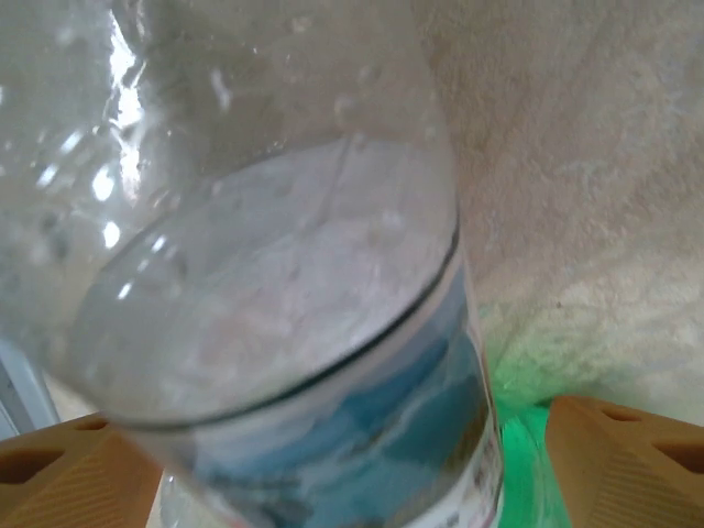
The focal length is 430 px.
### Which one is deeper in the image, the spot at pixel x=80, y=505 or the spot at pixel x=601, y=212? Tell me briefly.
The more distant is the spot at pixel x=601, y=212.

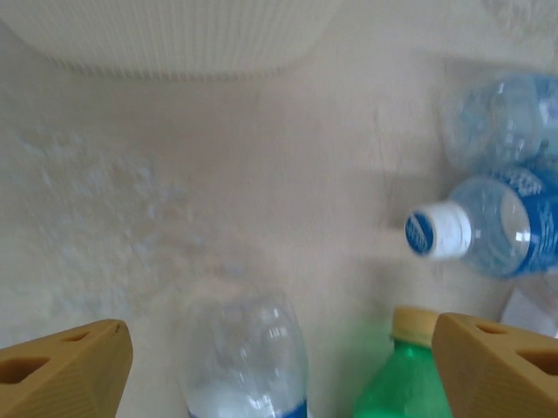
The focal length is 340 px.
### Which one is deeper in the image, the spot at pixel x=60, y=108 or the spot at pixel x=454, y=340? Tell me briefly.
The more distant is the spot at pixel x=60, y=108.

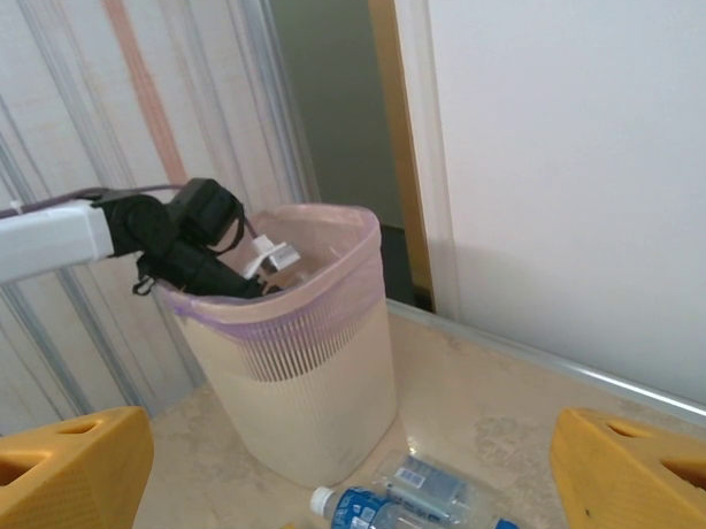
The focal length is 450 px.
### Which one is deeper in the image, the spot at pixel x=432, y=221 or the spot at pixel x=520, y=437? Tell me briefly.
The more distant is the spot at pixel x=432, y=221.

